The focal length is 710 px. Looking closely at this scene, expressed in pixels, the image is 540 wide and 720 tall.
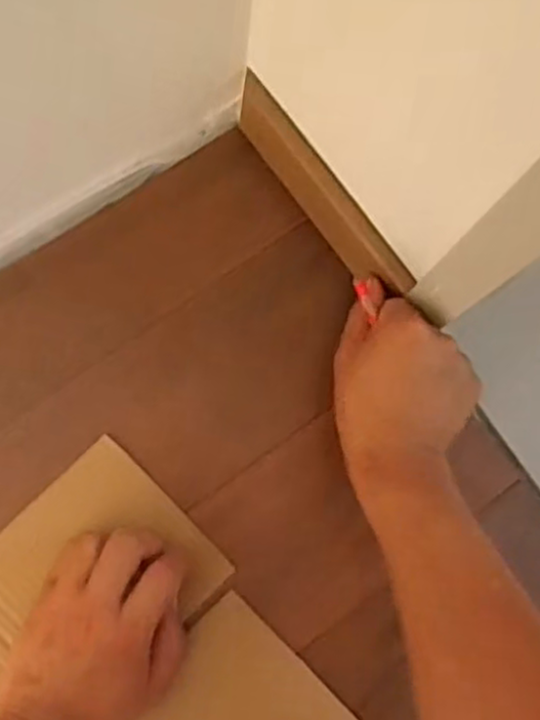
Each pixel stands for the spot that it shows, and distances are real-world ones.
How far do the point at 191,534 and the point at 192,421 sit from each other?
7.7 centimetres

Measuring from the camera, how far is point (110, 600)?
0.425m

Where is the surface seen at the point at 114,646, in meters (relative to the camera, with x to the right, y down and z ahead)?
(-0.092, 0.171, 0.416)

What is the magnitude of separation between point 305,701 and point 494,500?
0.194 metres

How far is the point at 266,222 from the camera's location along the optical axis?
52.9cm

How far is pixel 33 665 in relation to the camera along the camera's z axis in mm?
423

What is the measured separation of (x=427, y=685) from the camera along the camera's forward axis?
0.356 metres

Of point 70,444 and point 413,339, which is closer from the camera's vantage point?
point 413,339

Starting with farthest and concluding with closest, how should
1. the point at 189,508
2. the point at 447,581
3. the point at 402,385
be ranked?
the point at 189,508 → the point at 402,385 → the point at 447,581

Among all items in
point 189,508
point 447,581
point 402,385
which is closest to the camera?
point 447,581

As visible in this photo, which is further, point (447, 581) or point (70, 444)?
point (70, 444)

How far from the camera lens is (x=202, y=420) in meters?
0.499

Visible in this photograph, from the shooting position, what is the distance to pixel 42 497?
1.587ft

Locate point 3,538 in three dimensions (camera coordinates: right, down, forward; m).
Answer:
(-0.181, 0.121, 0.476)

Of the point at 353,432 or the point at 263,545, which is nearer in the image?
the point at 353,432

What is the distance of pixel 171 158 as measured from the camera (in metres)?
0.532

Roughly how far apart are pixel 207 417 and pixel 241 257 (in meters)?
0.120

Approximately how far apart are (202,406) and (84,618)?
16.0cm

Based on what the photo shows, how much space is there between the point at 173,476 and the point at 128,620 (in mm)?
104

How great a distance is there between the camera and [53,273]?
50.2cm

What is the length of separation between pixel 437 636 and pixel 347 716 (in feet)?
0.491

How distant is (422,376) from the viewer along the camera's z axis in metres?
0.436

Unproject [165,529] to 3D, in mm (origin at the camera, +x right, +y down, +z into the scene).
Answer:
(-72, 116, 483)
